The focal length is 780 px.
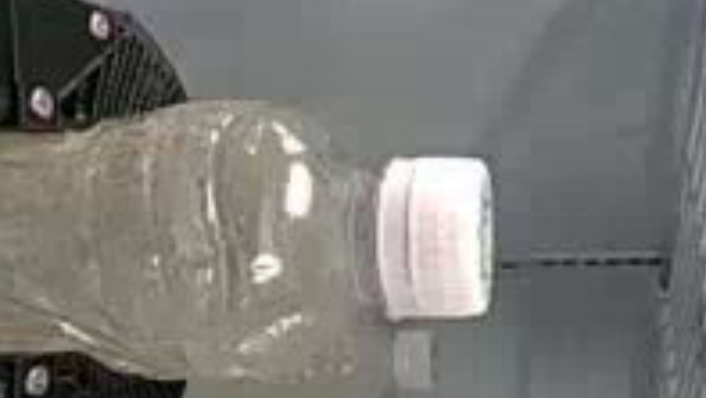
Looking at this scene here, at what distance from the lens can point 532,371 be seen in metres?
0.513

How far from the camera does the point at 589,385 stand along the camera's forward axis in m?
0.498

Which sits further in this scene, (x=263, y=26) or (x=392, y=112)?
(x=392, y=112)

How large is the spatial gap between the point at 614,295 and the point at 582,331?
34mm

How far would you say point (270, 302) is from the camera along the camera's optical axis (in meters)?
0.136

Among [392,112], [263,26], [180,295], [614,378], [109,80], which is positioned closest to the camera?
[180,295]

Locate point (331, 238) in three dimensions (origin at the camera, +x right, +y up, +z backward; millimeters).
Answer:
(-3, -7, -138)

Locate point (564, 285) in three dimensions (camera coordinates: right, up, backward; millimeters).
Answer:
(148, -60, -530)

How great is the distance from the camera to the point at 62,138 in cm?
14.6

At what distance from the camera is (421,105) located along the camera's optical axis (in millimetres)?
399

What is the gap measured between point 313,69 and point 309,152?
0.831ft

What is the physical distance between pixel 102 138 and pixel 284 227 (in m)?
0.037

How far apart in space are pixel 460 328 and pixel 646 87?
0.239 m

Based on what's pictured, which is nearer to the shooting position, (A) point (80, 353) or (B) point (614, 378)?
(A) point (80, 353)

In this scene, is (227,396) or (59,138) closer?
(59,138)

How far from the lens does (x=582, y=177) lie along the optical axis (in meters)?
0.429

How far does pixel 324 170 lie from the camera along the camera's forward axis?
141mm

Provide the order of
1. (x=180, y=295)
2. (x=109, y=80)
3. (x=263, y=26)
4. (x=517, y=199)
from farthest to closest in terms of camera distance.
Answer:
(x=517, y=199) > (x=263, y=26) > (x=109, y=80) > (x=180, y=295)

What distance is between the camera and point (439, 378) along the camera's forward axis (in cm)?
53.0

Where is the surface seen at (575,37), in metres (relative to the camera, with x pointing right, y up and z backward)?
(0.099, 0.072, -0.342)

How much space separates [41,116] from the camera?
0.472 ft
